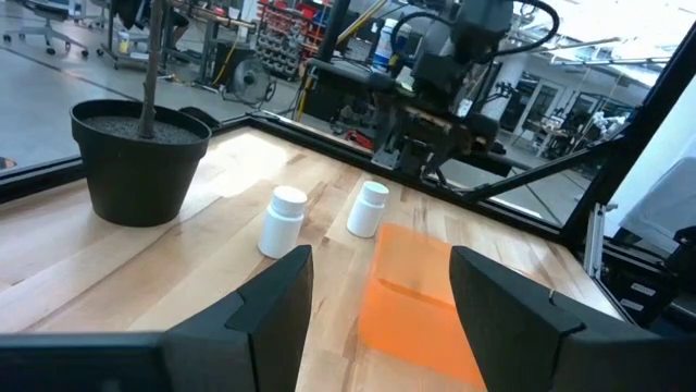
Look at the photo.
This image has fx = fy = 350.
- Am I right that the dark pot at x=143, y=158 is closer to the camera than the point at x=326, y=138, or not? Return a boolean.
- True
- The dark pot at x=143, y=158 and the point at x=37, y=316: distance?
- 14.5 cm.
- Farther one, the point at x=325, y=274 or the point at x=117, y=48?
- The point at x=117, y=48.
- What's the distance to the point at x=389, y=211 from the camera position?
- 61.8 cm.
- Guess how far the point at x=198, y=292 is from the lens.
- 30.5 cm.
- Along the viewing direction, how far away is the point at x=37, y=316?
- 23.2 cm.
